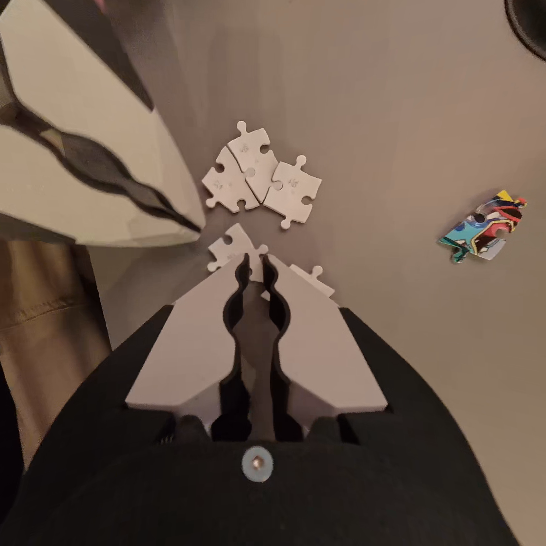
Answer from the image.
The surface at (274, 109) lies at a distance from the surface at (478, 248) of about 13.7 cm.
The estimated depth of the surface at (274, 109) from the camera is 16.4 cm.
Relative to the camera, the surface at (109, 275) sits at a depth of 16.1 cm.
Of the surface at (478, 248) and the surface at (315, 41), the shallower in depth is the surface at (478, 248).
